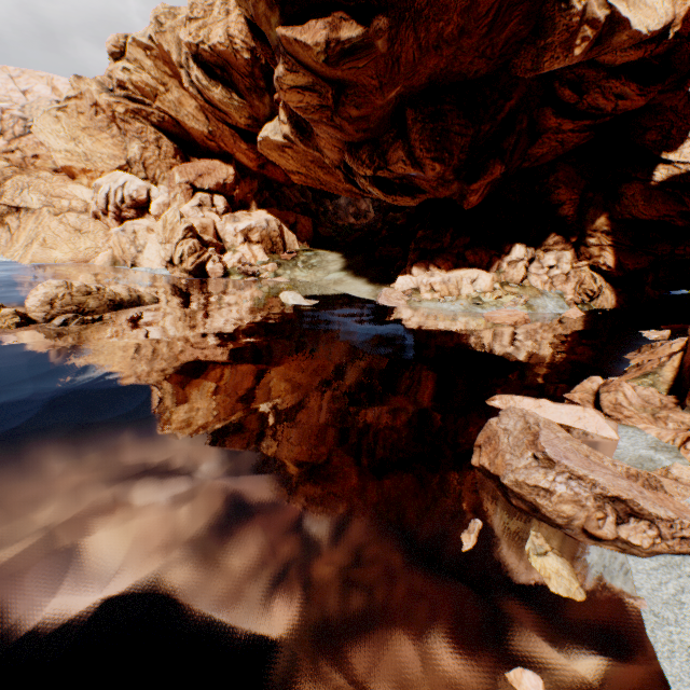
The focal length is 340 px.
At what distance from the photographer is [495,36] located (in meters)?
23.3

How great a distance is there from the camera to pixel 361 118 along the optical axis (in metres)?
28.6

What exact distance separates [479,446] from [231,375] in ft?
38.8

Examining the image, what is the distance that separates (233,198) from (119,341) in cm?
4336

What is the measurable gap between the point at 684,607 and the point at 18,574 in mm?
13965

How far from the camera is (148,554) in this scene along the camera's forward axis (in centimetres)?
789

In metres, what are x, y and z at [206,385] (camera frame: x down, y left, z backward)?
(1.89, 6.48, -16.14)

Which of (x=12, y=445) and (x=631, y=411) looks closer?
(x=12, y=445)

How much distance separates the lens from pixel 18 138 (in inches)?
2613

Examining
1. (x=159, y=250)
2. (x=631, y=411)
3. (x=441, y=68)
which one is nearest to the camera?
(x=631, y=411)

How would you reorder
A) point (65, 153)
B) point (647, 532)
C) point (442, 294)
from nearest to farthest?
1. point (647, 532)
2. point (442, 294)
3. point (65, 153)

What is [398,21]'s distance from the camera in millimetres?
21281

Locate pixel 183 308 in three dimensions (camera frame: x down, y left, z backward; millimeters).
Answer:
(-3083, 13760, -29453)

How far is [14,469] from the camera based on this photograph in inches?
402

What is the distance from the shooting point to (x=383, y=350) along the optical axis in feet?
72.2

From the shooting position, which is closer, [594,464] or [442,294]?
[594,464]

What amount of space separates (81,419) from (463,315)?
29722mm

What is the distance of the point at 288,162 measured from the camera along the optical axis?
150 ft

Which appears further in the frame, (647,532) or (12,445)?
(12,445)

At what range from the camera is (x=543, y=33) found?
79.7 feet

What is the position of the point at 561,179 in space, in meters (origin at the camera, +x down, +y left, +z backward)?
(-18.98, -24.79, -39.56)

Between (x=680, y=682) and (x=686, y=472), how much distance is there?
685cm

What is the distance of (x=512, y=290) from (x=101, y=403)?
38351mm
